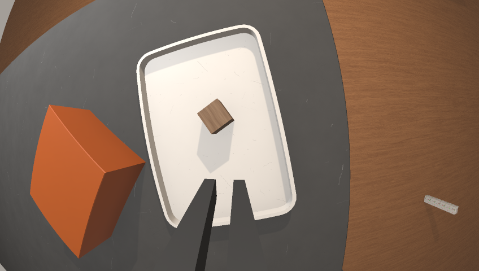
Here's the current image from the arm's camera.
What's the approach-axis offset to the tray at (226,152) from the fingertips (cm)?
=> 11.6 cm
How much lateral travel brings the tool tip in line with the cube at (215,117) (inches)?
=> 0.7 in to the left
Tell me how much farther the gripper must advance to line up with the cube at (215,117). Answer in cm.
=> 10.5 cm
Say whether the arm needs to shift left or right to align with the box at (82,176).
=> left
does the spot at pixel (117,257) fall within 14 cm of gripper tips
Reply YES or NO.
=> NO
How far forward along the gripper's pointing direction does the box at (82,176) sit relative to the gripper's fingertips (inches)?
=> 1.5 in
